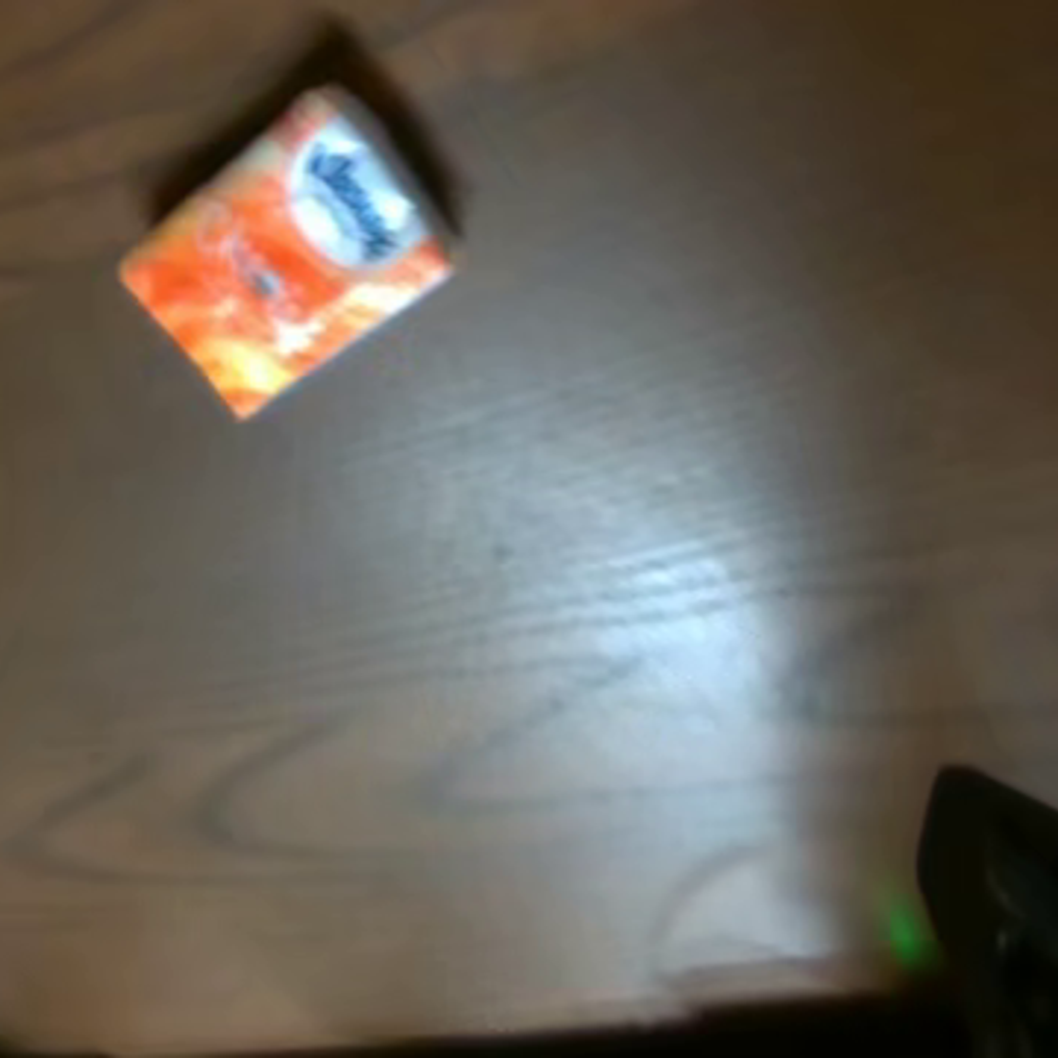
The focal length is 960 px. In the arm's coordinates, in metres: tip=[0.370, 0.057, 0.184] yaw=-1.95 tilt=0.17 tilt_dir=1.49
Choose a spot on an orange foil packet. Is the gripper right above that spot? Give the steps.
Orange foil packet: pixel (298, 251)
Where the gripper would land: (532, 330)
Offset right in the image ≈ -0.058 m
Offset up in the image ≈ 0.026 m
Image right, in the arm's axes = (cos(yaw), sin(yaw)) = (cos(-1.95), sin(-1.95)) = (-0.370, -0.929)
Image up, in the arm's axes = (-sin(yaw), cos(yaw)) = (0.929, -0.370)
Move = offset right × image right + offset up × image up = -0.058 × (-0.370, -0.929) + 0.026 × (0.929, -0.370) = (0.046, 0.044) m
New position = tip + move = (0.370, 0.057) + (0.046, 0.044) = (0.416, 0.101) m
Distance to move = √(0.046² + 0.044²) = 0.064 m
Lined up (within 0.02 m)? 0.064 ≥ 0.02, so no
